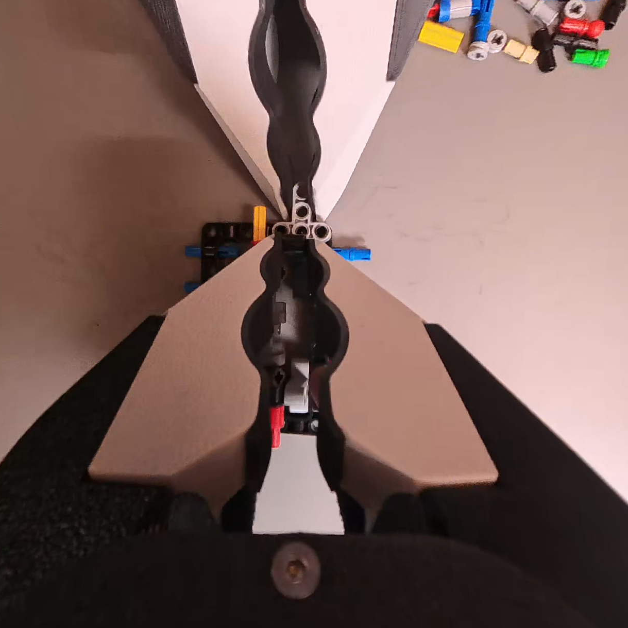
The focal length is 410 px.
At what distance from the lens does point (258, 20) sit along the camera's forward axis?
110 mm

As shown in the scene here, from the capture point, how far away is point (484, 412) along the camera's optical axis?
0.077 m

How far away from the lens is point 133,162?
0.595 ft

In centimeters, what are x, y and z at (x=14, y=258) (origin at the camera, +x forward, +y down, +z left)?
(19.3, -2.8, 14.5)

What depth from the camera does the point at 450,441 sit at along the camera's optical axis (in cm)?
7.2

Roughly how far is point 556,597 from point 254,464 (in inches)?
1.80

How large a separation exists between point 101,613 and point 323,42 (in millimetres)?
131

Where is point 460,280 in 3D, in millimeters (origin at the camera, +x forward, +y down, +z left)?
(175, -16, -61)

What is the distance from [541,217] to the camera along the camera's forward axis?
0.554 ft

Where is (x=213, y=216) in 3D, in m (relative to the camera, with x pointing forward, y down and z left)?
(0.181, -0.046, 0.045)

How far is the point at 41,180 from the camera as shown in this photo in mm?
186

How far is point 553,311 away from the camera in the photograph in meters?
0.174

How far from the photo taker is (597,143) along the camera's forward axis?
16.3 cm

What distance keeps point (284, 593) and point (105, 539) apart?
0.026m

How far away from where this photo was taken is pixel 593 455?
180 millimetres
